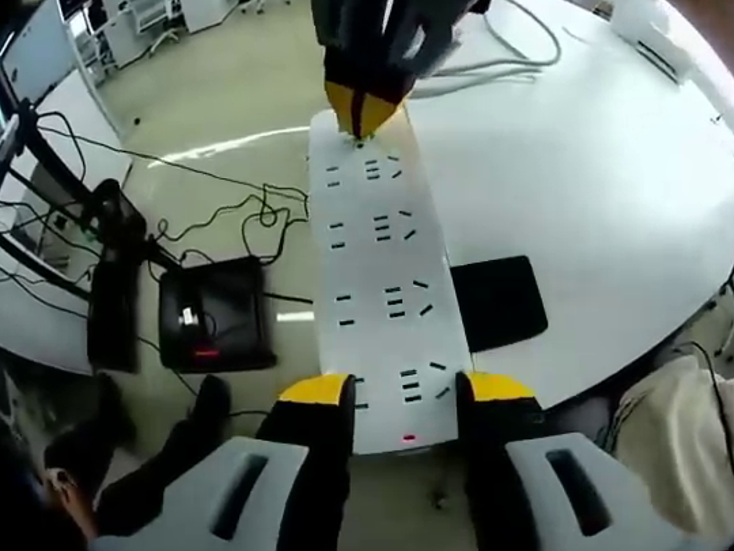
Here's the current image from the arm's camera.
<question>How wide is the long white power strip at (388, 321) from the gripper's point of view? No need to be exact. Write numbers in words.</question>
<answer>Seven centimetres</answer>
